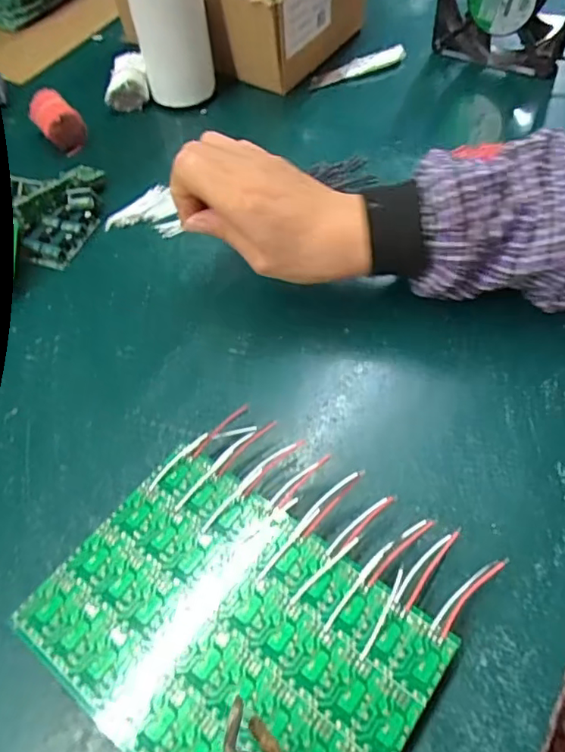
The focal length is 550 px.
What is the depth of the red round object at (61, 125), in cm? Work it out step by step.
Opposite edges: (32, 96), (83, 145)
Actual span ≈ 6.4 cm
Span in the image = √((83 − 32)² + (145 − 96)²) = 71 px
Distance = focal length × actual span ÷ span in the image = 550 × 6.4 ÷ 71 = 49.6 cm
